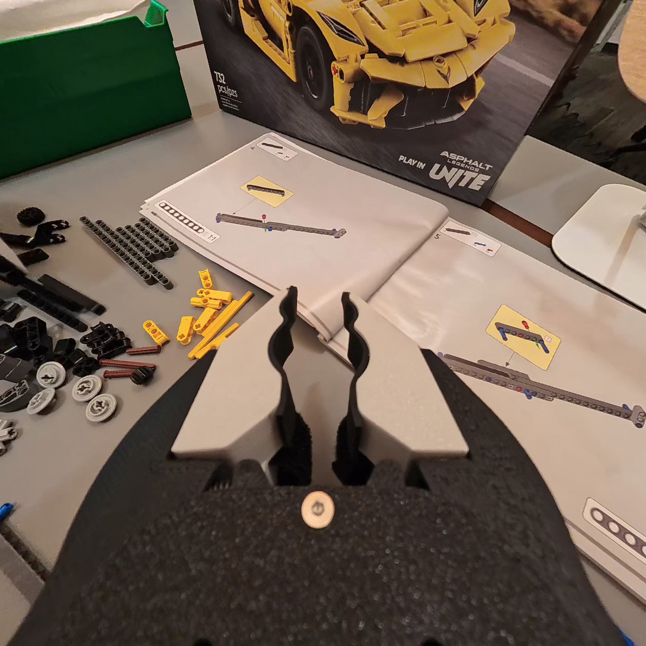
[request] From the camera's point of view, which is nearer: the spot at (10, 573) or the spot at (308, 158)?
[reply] spot at (10, 573)
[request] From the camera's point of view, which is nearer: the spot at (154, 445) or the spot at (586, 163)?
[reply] spot at (154, 445)
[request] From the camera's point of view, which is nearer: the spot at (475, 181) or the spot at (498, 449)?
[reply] spot at (498, 449)
